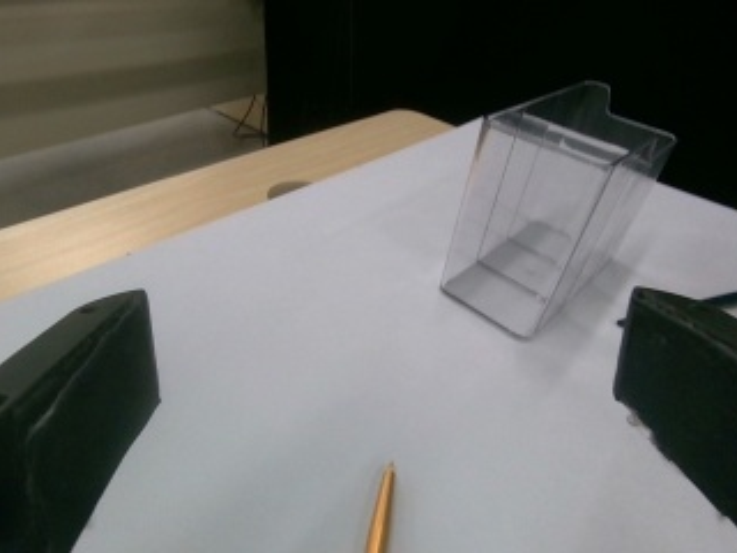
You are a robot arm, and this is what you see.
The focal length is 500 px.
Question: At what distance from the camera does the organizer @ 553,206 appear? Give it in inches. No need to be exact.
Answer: 9 inches or so.

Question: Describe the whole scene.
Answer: A clear plastic container stands on a white surface laid over a light wooden table, with the tip of a gold pen-like object at the bottom of the view. Two dark gripper fingers reach in from the left and right sides. Behind the table are a very dark area and, at the upper left, a grey floor with a pale panel.

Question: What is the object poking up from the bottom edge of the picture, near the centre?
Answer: It is a thin, gold-coloured, pen-like object with a pointed tip.

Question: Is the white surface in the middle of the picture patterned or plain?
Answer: The white surface is plain, with no printed pattern on it.

